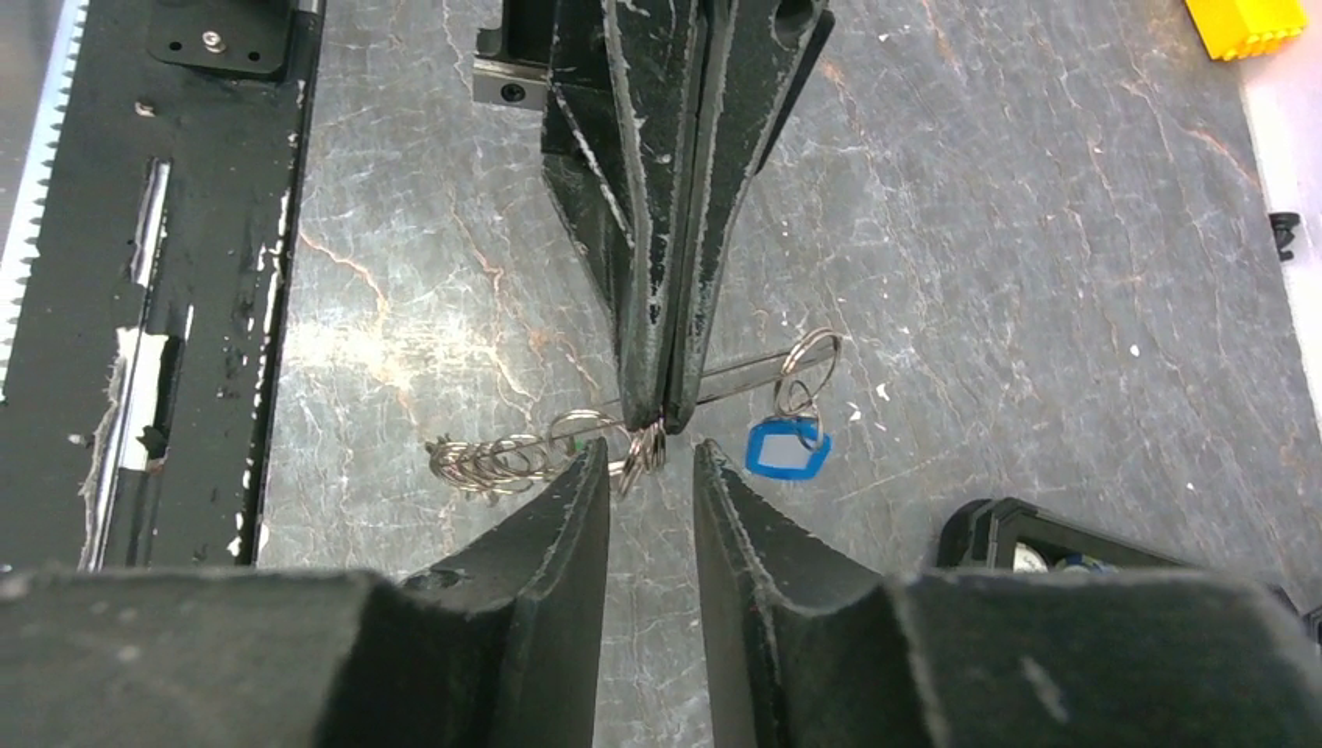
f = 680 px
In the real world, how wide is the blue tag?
5.2 centimetres

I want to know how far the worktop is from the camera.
47.3 centimetres

